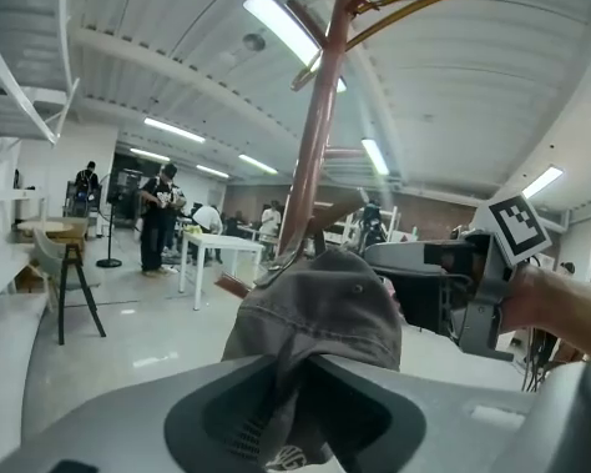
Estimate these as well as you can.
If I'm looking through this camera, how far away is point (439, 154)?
9.0 ft

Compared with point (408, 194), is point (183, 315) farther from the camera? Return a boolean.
false

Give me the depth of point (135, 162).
16.4 ft

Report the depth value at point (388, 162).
11.8 ft

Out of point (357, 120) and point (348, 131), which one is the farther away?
point (348, 131)

